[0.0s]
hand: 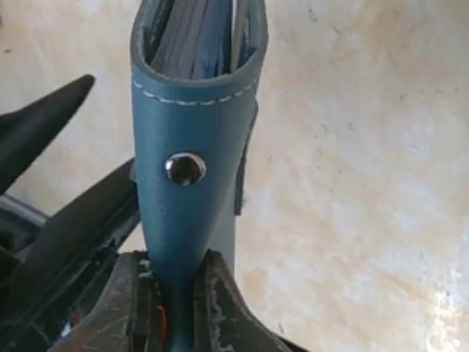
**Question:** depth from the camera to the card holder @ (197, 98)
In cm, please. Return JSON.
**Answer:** {"estimate_cm": 10.7}

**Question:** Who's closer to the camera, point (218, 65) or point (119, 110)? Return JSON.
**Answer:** {"estimate": "point (218, 65)"}

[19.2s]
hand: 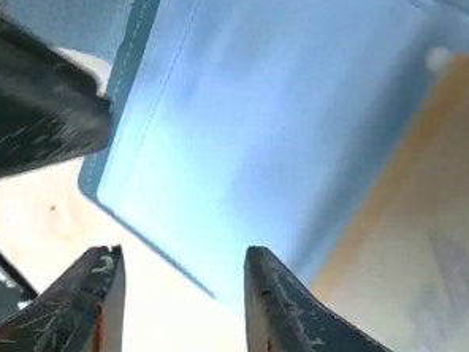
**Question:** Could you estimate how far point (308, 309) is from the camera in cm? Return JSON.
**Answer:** {"estimate_cm": 10.6}

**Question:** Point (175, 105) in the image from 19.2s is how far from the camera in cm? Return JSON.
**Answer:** {"estimate_cm": 18.7}

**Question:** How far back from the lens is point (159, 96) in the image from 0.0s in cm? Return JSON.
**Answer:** {"estimate_cm": 10.7}

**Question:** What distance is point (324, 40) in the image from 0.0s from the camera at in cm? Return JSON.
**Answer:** {"estimate_cm": 26.6}

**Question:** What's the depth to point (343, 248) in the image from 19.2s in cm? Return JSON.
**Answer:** {"estimate_cm": 17.4}

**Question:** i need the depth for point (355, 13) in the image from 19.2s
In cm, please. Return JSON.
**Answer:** {"estimate_cm": 15.6}

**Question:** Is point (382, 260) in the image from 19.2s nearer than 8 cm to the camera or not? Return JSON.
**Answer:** {"estimate": false}

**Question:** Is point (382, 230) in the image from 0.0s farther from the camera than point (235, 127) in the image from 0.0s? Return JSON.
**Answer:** {"estimate": true}

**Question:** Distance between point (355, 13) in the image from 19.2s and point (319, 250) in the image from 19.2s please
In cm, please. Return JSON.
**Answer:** {"estimate_cm": 6.0}

